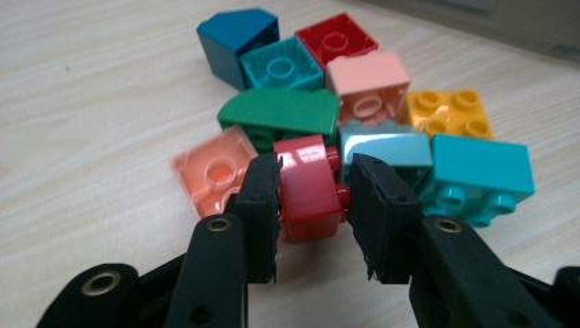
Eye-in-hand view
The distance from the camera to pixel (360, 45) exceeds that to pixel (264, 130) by 0.03 m.
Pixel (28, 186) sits 0.15 m from the camera.
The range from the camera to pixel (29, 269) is 0.13 m.
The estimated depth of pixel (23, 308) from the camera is 0.12 m.
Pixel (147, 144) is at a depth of 0.16 m.
